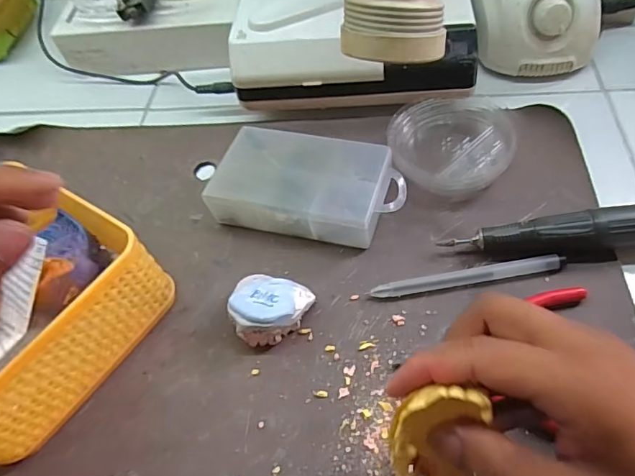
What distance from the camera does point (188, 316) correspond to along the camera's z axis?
1.091ft

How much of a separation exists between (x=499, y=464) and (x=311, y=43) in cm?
31.1

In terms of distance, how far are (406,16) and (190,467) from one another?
0.271m

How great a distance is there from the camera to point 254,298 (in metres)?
0.305

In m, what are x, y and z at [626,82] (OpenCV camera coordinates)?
(0.269, -0.136, 0.390)

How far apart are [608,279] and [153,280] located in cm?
28.2

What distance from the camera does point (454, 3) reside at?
1.232ft

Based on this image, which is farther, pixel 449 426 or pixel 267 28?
pixel 267 28

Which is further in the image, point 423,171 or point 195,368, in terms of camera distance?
point 423,171

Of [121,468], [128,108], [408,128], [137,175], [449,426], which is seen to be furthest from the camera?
[128,108]

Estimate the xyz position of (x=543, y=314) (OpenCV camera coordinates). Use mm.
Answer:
(93, 32, 191)

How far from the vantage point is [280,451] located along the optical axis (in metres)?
0.273

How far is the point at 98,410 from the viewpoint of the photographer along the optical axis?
30.7cm

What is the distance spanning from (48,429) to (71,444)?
0.014 meters

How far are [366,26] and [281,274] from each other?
16.5 cm

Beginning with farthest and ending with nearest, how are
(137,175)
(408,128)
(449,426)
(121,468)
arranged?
(137,175), (408,128), (121,468), (449,426)

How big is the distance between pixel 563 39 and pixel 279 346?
0.328 metres

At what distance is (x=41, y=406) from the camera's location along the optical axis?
0.286 meters

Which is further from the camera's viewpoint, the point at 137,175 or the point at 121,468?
the point at 137,175

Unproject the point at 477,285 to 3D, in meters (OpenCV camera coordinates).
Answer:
(0.104, 0.031, 0.306)

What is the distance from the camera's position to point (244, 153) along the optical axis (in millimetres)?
370

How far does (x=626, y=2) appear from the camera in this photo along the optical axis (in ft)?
1.335

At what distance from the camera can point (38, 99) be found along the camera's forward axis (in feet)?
1.642
